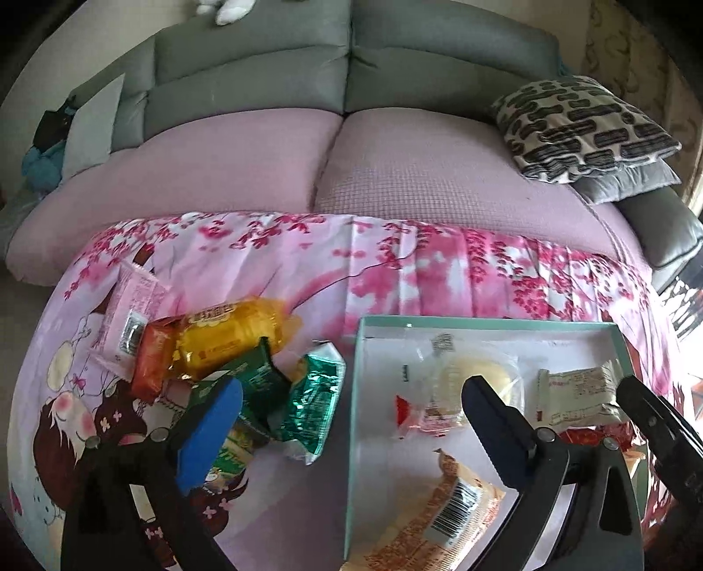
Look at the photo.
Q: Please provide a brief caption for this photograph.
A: Snack packets on a table before a sofa
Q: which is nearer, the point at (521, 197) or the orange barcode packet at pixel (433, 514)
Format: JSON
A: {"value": "orange barcode packet at pixel (433, 514)"}
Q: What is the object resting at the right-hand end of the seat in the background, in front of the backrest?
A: It is a patterned cushion with dark shapes on a light background.
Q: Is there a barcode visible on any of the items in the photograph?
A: Yes, there is.
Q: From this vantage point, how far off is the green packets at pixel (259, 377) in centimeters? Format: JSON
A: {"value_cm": 15.3}
